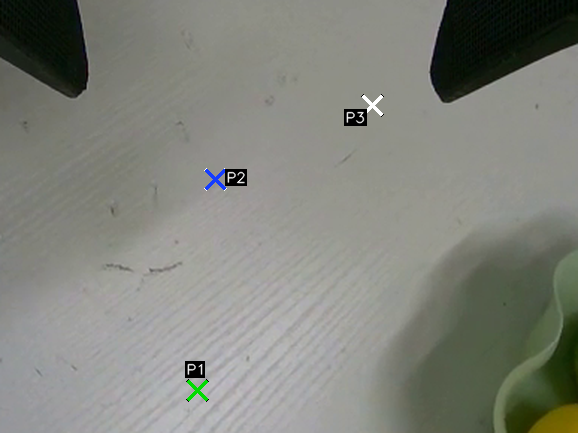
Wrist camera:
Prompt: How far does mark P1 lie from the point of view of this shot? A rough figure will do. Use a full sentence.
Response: Mark P1 sits 27 cm from the camera.

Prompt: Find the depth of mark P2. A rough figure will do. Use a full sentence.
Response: The depth of mark P2 is 29 cm.

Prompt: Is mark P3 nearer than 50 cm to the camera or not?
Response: yes

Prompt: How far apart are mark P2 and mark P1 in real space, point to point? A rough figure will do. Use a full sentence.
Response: Going straight from mark P2 to mark P1 covers 10 cm.

